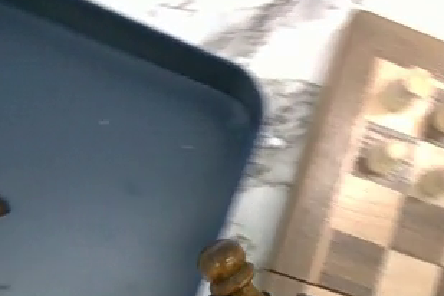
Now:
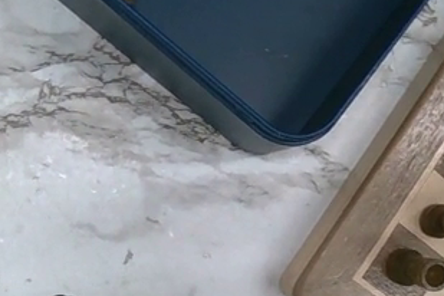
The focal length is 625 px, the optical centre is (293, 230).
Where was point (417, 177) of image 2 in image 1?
out of view
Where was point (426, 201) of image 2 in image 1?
out of view
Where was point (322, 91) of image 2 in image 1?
out of view
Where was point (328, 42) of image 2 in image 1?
out of view
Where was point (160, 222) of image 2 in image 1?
out of view
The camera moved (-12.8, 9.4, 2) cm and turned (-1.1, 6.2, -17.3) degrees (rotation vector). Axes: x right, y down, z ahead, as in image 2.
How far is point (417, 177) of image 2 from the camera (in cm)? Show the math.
In image 1: out of view, so can't triangulate
Depth by eye ≈ 28.2 cm
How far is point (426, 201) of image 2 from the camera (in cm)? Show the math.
In image 1: out of view, so can't triangulate
Depth by eye ≈ 28.4 cm
